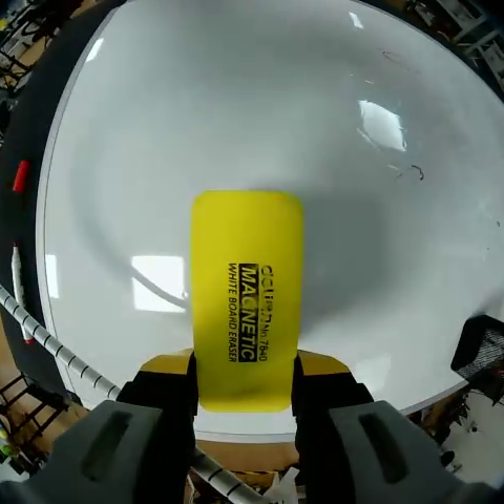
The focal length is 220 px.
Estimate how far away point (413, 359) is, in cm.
16.1
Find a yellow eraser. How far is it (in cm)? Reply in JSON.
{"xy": [245, 231], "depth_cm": 8.6}
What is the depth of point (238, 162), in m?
0.146
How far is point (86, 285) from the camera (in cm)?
15.5
